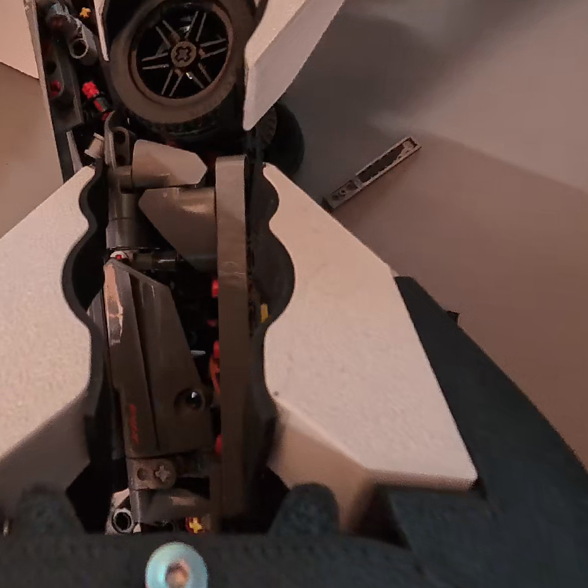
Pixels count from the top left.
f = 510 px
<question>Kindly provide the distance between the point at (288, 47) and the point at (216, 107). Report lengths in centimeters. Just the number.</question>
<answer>2.3</answer>
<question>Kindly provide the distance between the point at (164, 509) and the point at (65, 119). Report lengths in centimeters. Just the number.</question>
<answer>12.4</answer>
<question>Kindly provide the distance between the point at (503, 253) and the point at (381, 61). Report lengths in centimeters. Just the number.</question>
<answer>10.1</answer>
